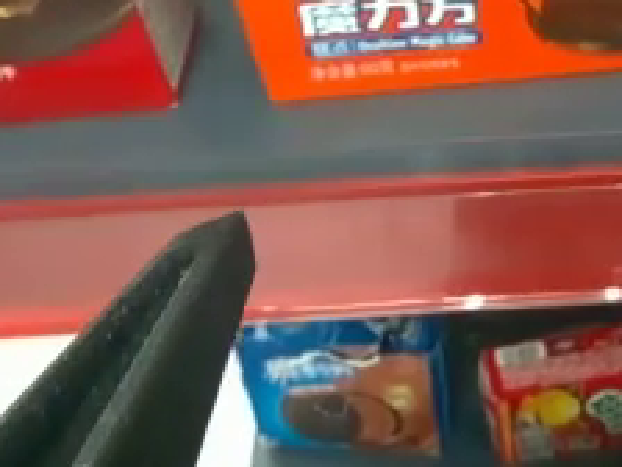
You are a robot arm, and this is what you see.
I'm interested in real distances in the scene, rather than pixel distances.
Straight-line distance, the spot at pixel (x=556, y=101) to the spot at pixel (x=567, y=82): 0.9 centimetres.
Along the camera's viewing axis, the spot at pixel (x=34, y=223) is 27.6 centimetres out.
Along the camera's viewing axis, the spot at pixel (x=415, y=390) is 60.3 centimetres out.
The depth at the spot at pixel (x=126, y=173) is 27.4 centimetres.
